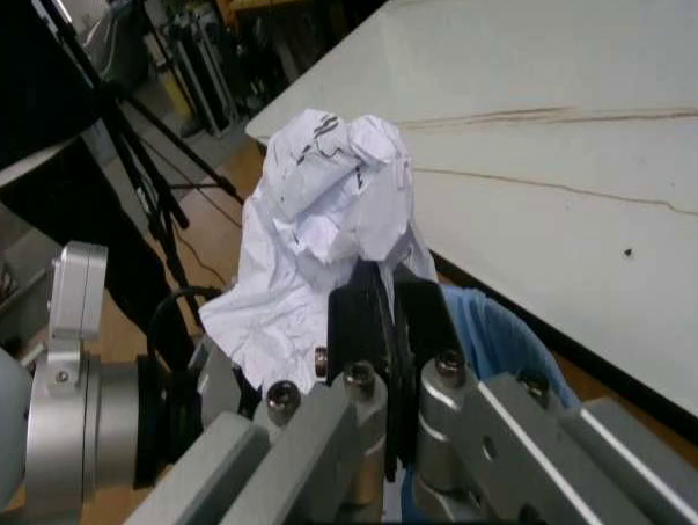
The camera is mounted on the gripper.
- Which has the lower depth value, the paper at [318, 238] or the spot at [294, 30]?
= paper at [318, 238]
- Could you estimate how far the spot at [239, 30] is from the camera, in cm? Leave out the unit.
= 231.9
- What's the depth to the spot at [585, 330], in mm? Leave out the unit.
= 253
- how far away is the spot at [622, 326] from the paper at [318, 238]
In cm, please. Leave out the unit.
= 21.7
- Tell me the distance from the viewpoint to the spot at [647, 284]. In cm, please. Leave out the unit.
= 25.4
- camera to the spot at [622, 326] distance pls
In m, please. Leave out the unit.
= 0.245
